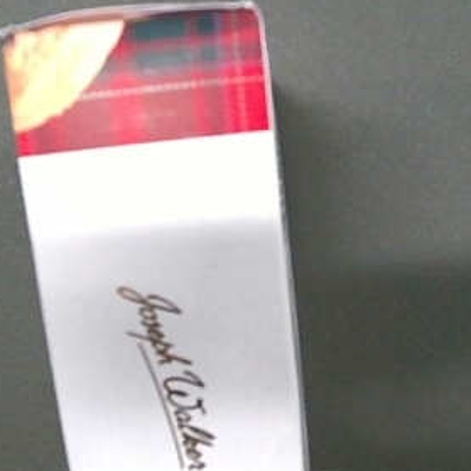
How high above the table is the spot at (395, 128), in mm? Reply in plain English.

Measured up from the table, the spot at (395, 128) is at 0 mm.

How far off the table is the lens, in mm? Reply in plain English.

The lens's height over the table is 171 mm.

